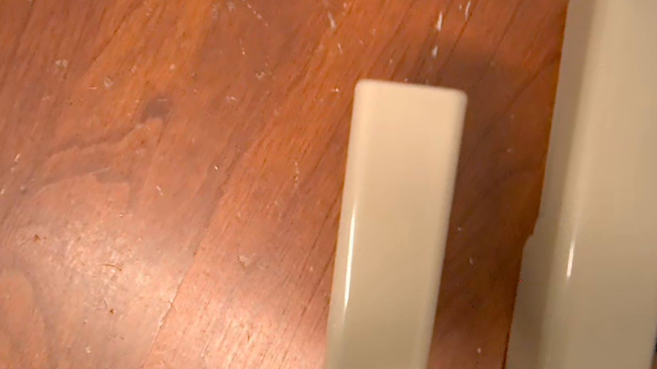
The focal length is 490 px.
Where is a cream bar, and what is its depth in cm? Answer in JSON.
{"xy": [386, 273], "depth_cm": 11.7}
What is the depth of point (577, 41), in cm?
12.4
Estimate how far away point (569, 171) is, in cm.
11.7
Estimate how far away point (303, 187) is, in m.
0.157
